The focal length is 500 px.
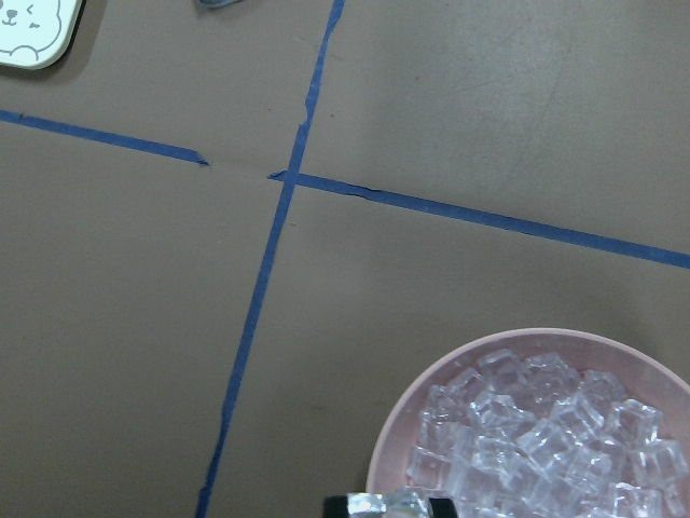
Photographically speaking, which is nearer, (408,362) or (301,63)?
(408,362)

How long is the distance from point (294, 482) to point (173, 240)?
218 mm

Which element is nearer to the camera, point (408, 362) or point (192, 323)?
point (408, 362)

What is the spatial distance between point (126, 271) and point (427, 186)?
0.854 feet

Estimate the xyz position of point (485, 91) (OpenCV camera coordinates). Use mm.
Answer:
(111, -132, 398)

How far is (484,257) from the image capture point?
38.1cm

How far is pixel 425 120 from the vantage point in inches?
15.80

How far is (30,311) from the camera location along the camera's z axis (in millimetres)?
429

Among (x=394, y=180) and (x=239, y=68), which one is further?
(x=239, y=68)

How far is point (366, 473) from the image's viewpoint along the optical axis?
372 millimetres

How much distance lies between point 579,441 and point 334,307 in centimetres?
19.0

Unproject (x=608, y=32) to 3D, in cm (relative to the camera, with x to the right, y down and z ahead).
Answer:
(20.6, -17.6, 39.0)

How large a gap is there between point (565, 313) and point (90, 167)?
0.411 m

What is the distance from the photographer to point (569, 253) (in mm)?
373

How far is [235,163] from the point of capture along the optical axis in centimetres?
42.0

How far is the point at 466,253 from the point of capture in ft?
1.259

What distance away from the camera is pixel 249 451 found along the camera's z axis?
387mm

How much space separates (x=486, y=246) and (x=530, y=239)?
0.033 m

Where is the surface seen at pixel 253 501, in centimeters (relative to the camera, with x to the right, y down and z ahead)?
(-7.1, 18.7, 38.1)

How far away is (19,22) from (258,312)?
0.363m

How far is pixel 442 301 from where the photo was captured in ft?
1.251
